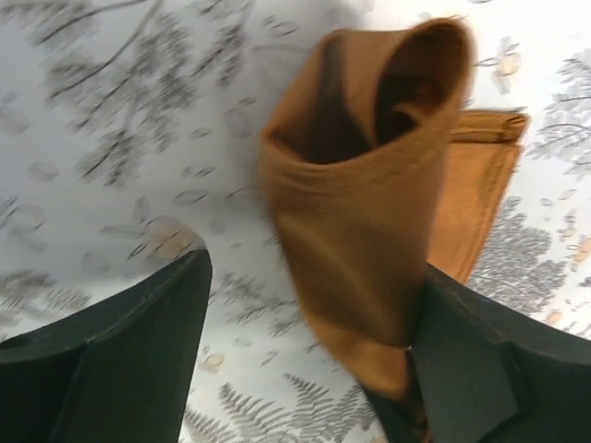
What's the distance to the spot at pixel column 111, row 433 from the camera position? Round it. Close to 8 cm.
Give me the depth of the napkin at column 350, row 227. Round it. I'd say 11 cm.
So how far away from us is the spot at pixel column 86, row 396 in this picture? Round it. I'd estimate 7 cm.
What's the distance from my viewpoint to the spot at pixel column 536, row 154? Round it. About 18 cm from the camera.
